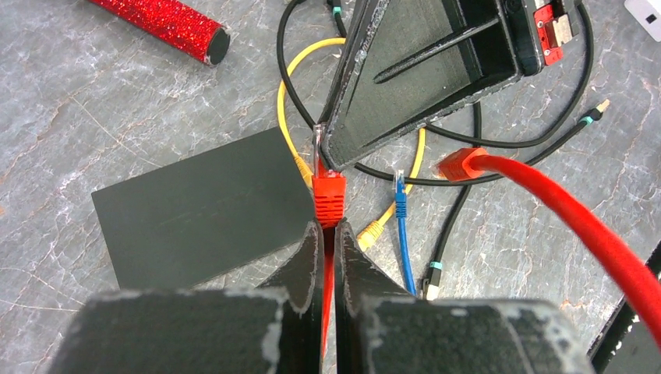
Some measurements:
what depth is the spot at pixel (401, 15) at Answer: 12.5 cm
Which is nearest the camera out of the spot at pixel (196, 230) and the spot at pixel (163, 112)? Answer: the spot at pixel (196, 230)
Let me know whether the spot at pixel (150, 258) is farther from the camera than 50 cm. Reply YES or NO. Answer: NO
